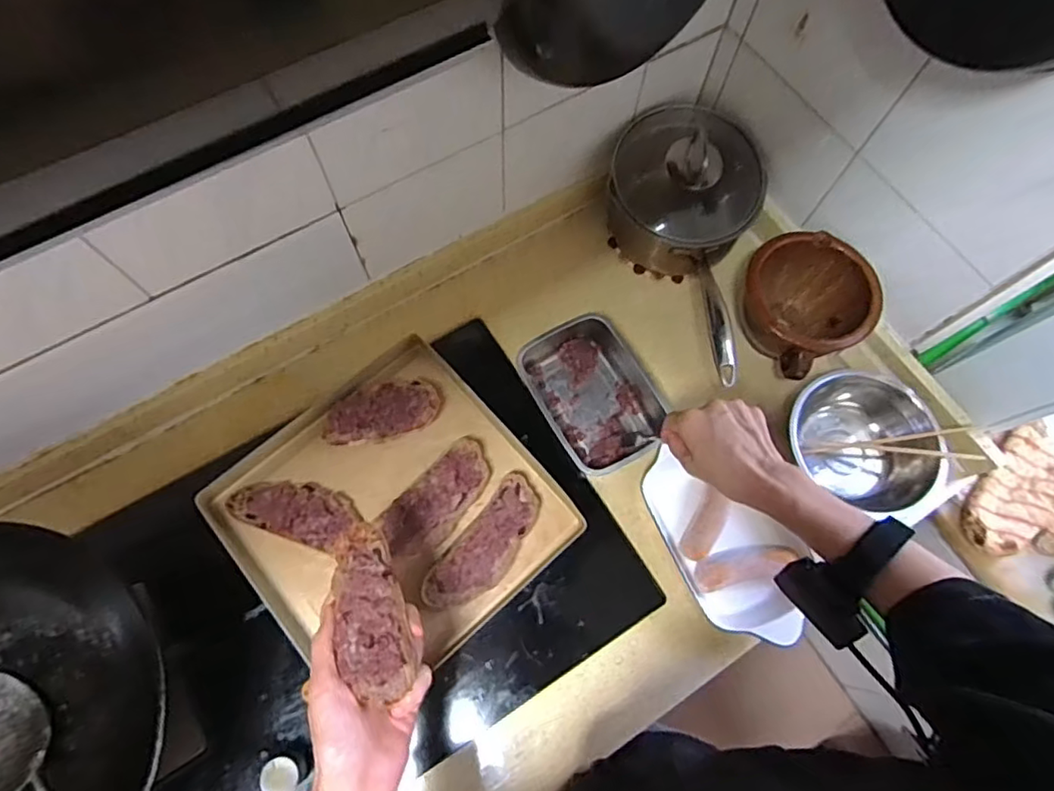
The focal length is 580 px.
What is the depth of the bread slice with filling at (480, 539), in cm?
57.4
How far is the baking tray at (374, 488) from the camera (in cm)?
59.5
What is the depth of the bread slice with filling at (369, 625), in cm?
43.4
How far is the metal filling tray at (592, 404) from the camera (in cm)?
71.1
